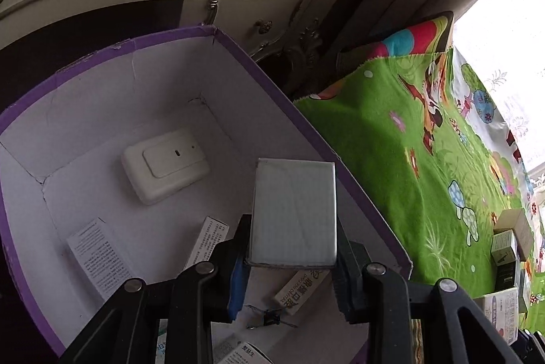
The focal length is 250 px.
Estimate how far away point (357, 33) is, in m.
0.49
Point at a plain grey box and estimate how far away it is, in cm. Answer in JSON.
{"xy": [293, 227], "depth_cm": 9.0}
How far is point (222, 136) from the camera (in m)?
0.29
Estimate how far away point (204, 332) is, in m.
0.05
